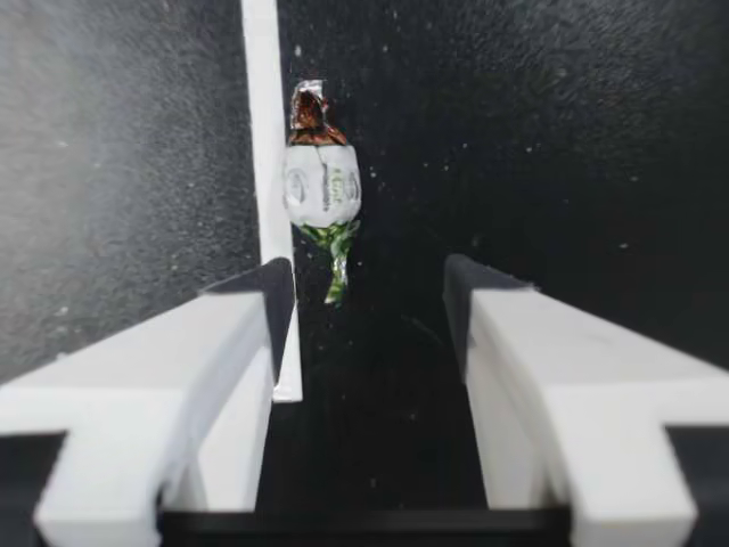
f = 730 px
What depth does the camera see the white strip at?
Around 7.6 inches
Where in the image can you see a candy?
(324, 187)
